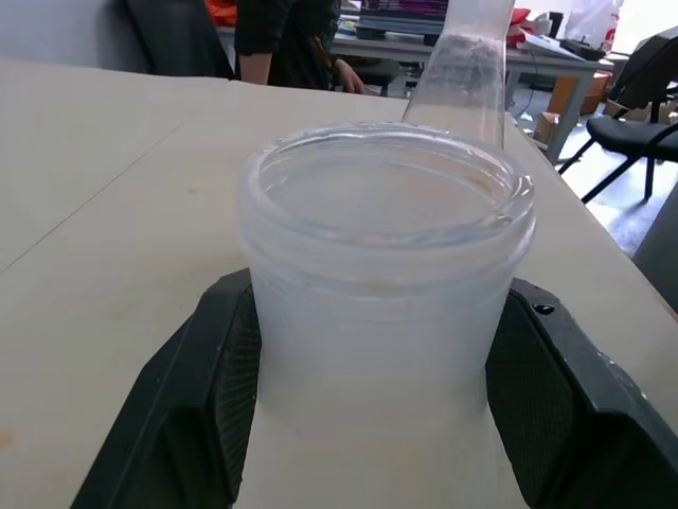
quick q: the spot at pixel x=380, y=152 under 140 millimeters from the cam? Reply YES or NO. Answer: YES
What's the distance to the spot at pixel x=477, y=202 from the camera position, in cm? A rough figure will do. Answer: Around 8 centimeters.
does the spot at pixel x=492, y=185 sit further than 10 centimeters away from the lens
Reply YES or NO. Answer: NO
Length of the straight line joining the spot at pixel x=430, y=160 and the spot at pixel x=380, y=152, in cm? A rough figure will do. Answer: Close to 1 centimeter.
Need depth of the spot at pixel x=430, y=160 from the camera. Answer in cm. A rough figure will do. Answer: Approximately 9 centimeters.
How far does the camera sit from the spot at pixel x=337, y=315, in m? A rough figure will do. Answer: Roughly 0.07 meters.
